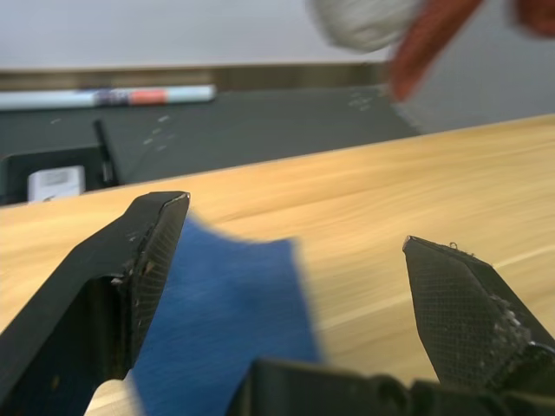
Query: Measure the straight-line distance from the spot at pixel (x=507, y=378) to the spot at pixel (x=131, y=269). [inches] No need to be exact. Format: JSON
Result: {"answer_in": 3}
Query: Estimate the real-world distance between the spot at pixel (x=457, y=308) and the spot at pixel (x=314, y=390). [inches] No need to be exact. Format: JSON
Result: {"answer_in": 2}
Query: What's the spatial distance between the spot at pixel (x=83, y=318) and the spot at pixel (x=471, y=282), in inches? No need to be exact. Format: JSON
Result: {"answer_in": 3}
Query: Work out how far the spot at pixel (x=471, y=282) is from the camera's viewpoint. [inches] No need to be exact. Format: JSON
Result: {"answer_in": 3}
